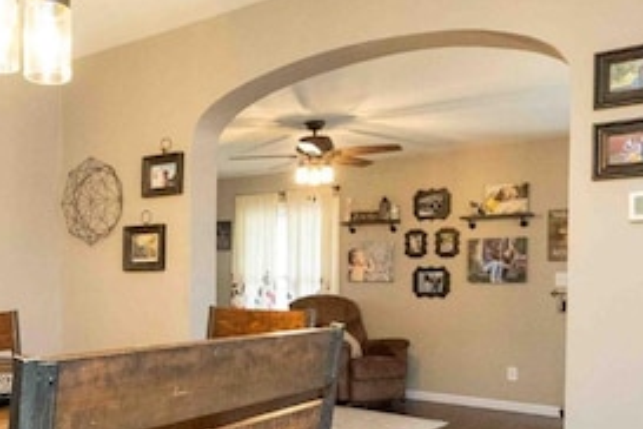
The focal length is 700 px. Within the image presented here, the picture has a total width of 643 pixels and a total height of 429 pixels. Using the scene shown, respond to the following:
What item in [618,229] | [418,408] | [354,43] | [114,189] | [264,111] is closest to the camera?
[618,229]

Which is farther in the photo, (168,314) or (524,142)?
(524,142)

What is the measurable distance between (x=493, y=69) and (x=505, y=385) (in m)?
3.10

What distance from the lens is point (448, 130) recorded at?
19.6 feet

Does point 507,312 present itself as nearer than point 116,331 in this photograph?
No

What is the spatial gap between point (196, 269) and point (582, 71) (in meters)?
1.70

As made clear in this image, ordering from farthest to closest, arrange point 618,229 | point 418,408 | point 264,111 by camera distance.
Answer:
point 418,408
point 264,111
point 618,229

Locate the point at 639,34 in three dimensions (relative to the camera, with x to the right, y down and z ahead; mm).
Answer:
(895, -505, 2366)

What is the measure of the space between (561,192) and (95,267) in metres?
4.12

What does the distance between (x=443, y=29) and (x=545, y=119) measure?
3.16 meters

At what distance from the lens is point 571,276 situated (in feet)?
7.88

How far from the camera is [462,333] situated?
6.55 meters

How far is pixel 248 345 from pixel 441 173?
5.77 metres

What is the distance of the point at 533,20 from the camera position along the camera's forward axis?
2.54 metres

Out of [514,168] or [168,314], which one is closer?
[168,314]

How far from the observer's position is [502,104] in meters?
5.13

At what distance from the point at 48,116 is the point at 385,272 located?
4.16 m

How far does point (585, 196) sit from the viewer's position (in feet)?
7.91

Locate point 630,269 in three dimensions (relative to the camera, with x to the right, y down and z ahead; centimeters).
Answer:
(89, 18, 231)

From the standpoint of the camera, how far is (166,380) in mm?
1007

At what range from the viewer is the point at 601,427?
7.49ft

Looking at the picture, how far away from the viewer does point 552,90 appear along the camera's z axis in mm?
4784

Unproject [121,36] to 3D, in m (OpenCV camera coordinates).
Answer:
(-0.99, -0.86, 3.40)
